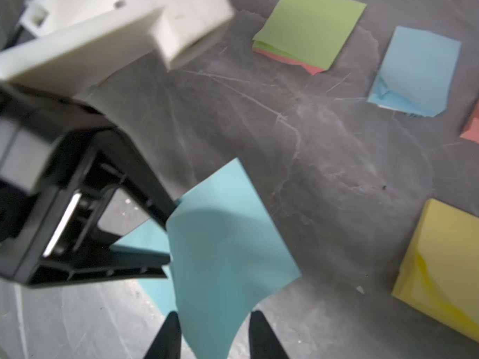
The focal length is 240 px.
Moving sideways at a steady speed, the pale green page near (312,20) would exit the picture quickest by heading which way, right or left?
Answer:
right
Would the centre of the photo get closer to the pale green page if the pale green page were nudged slightly rightward?
Answer:
no
